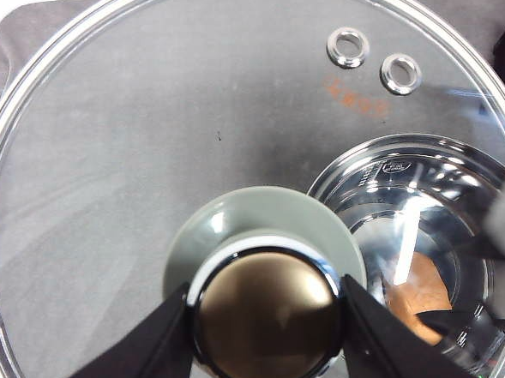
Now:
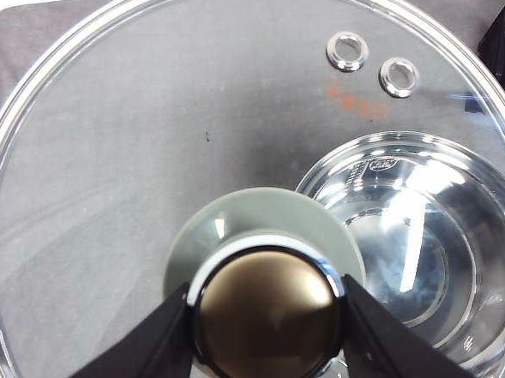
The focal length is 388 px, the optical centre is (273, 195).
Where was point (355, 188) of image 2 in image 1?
[368, 189]
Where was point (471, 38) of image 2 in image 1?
[487, 40]
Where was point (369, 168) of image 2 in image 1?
[382, 170]
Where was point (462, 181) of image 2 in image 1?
[476, 185]
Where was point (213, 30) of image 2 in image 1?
[227, 29]
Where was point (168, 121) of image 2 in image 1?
[180, 119]
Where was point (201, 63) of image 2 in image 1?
[214, 62]
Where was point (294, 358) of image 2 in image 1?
moved
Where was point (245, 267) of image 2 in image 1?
moved
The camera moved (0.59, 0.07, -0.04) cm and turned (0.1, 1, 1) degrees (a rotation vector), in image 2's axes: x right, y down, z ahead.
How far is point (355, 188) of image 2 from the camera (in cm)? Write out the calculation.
Match in image 1: (368, 189)
Lens distortion: small
Without the rotation = (368, 189) rotated by (-0.1, -1, -1) degrees = (361, 188)
Shift in x = 361 − 355 = 6 px, too small to triangulate
Depth by eye ≈ 44.0 cm
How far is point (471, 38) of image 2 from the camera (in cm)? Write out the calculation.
Match in image 1: (487, 40)
Lens distortion: small
Without the rotation = (487, 40) rotated by (-0.1, -1, -1) degrees = (475, 39)
Shift in x = 475 − 471 = 4 px, too small to triangulate
Depth by eye ≈ 61.7 cm
